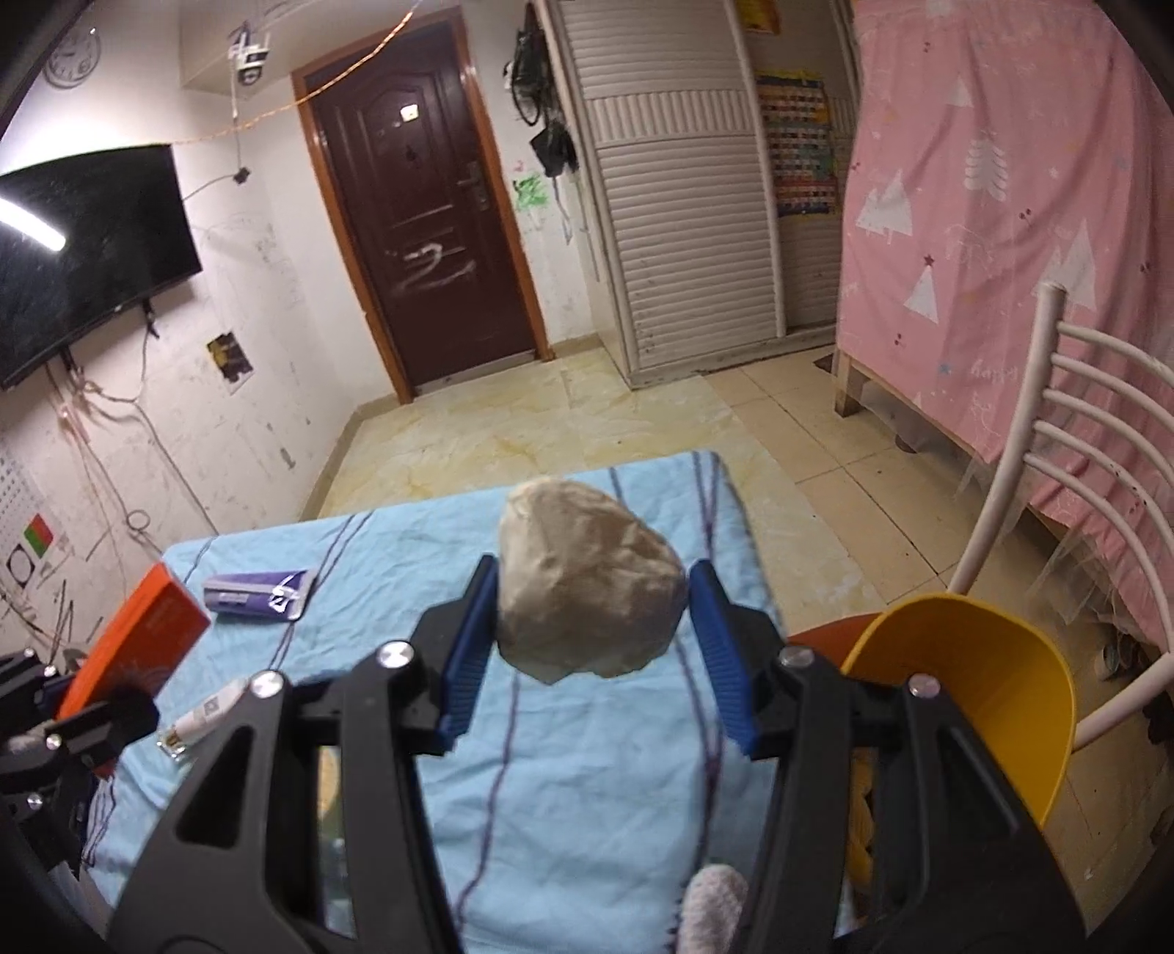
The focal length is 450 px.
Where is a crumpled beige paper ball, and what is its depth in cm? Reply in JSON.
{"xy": [588, 579], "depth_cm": 10.3}
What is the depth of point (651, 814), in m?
0.128
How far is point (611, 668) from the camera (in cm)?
10.8
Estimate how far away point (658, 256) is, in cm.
163.6
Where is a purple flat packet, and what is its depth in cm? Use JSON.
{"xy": [257, 590], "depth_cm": 24.5}
